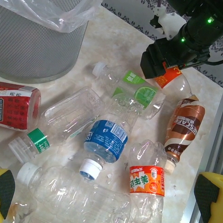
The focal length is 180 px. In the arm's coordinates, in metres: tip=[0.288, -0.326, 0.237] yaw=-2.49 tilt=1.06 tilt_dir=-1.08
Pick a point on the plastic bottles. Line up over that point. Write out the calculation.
Plastic bottles: pixel (106, 139)
Where the gripper would land: (66, 211)
Error right in the image ≈ 0.047 m
Error up in the image ≈ 0.098 m
Image right, in the arm's axes = (cos(yaw), sin(yaw)) = (cos(-2.49), sin(-2.49)) = (-0.795, -0.606)
Image up, in the arm's axes = (-sin(yaw), cos(yaw)) = (0.606, -0.795)
Move = error right · image right + error up · image up = 0.047 · (-0.795, -0.606) + 0.098 · (0.606, -0.795) = (0.022, -0.106) m
New position = tip + move = (0.288, -0.326) + (0.022, -0.106) = (0.310, -0.432) m
Distance to move = √(0.022² + (-0.106)²) = 0.108 m
Lined up to begin with (within 0.02 m)? 0.108 ≥ 0.02, so no
